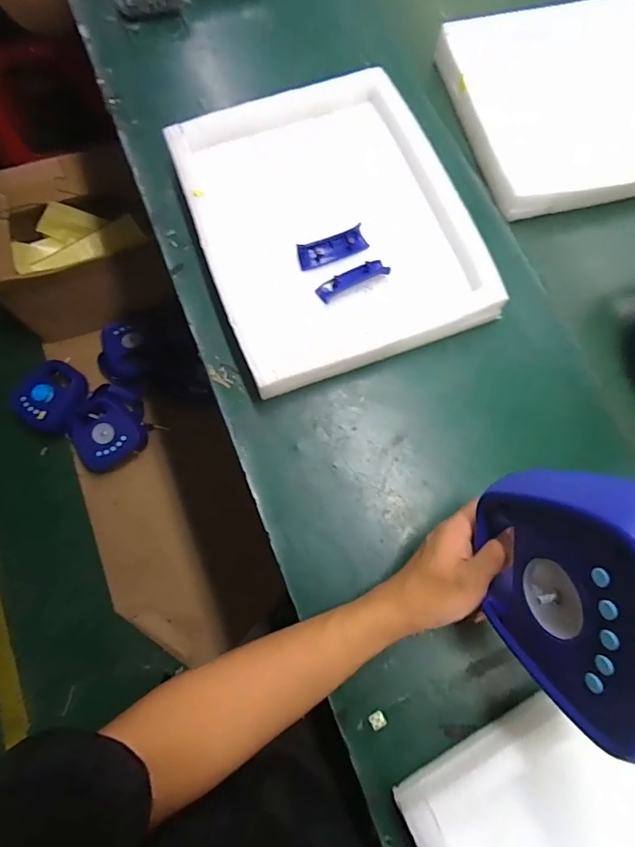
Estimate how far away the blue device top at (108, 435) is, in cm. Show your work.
Endpoints: (82, 465), (141, 422)
Real size: about 18.4 cm
Size in the image = sqrt((141 - 82)^2 + (465 - 422)^2) = 73 px
Focal length: about 460 px
Depth = focal length * real size / size in the image = 460 * 18.4 / 73 = 115.9 cm
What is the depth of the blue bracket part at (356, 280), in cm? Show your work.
Endpoints: (318, 297), (384, 265)
Real size: about 8.3 cm
Size in the image = sqrt((384 - 318)^2 + (297 - 265)^2) = 73 px
Depth = focal length * real size / size in the image = 460 * 8.3 / 73 = 52.3 cm
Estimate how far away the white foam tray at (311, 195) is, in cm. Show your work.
Endpoints: (292, 89), (386, 358)
Real size: about 33.4 cm
Size in the image = sqrt((386 - 292)^2 + (358 - 89)^2) = 285 px
Depth = focal length * real size / size in the image = 460 * 33.4 / 285 = 53.9 cm
